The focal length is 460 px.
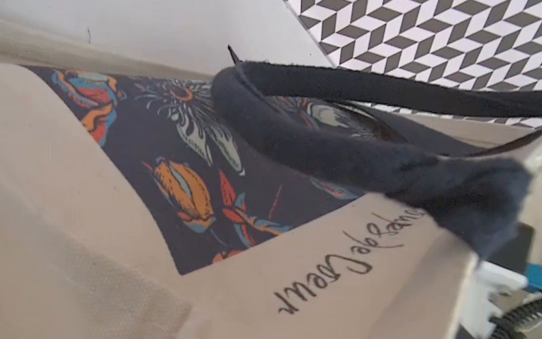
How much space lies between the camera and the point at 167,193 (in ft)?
0.646

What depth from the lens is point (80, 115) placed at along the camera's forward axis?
8.14 inches

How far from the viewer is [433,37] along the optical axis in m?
0.674

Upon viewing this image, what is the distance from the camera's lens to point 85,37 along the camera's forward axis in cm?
37.4

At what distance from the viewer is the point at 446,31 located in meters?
0.667

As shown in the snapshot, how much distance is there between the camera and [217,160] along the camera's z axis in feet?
0.735

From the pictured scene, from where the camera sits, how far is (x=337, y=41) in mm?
662

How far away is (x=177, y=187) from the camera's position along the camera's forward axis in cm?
20.2

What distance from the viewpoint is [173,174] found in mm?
208
